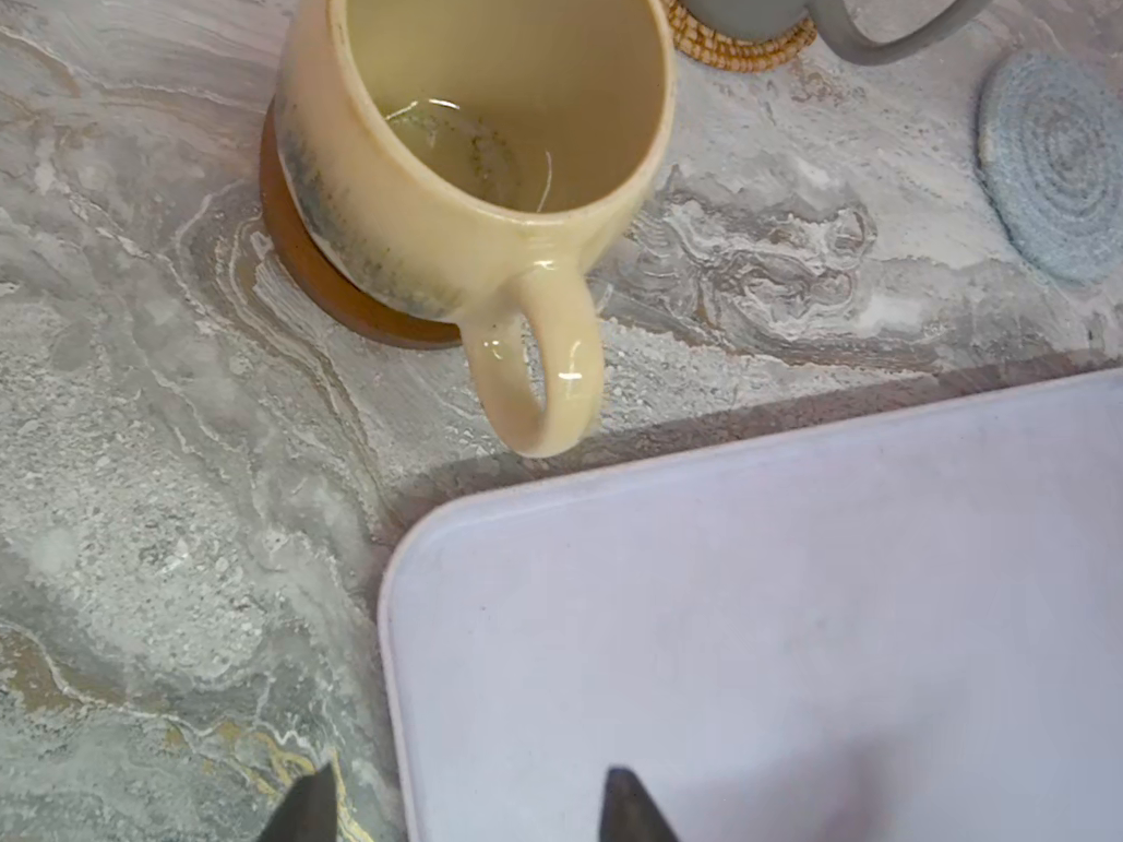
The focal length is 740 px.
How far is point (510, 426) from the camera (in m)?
0.20
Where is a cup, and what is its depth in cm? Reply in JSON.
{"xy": [473, 93], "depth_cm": 24.2}
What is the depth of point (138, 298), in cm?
23.0
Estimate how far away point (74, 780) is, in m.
0.20
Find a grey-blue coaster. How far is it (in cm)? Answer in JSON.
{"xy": [1062, 166], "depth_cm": 35.1}
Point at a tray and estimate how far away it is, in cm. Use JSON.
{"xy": [895, 639], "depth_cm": 28.8}
